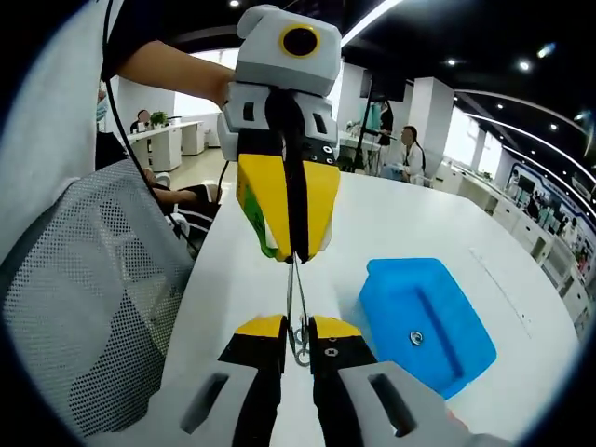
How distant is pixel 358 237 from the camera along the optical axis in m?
0.34

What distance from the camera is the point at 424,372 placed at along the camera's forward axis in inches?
5.15

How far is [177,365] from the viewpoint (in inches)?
4.67

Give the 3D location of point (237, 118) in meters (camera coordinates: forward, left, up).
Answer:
(0.099, 0.037, 0.064)

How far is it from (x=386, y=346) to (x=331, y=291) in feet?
0.33

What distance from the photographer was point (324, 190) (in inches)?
3.89

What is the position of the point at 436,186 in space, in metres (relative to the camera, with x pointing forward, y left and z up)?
(2.704, -2.315, 0.690)

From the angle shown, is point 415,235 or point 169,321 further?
point 415,235

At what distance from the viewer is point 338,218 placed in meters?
0.39

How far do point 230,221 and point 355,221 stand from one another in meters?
0.24

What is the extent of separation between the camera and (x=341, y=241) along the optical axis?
12.64 inches

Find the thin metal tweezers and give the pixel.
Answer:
(296, 303)

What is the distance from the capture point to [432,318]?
191 millimetres

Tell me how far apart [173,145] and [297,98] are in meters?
3.40

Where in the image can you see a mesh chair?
(88, 306)

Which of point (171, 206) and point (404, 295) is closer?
point (404, 295)

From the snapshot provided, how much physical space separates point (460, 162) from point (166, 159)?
256.61 inches

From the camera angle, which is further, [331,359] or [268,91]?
[268,91]

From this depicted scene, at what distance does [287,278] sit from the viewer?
0.782ft
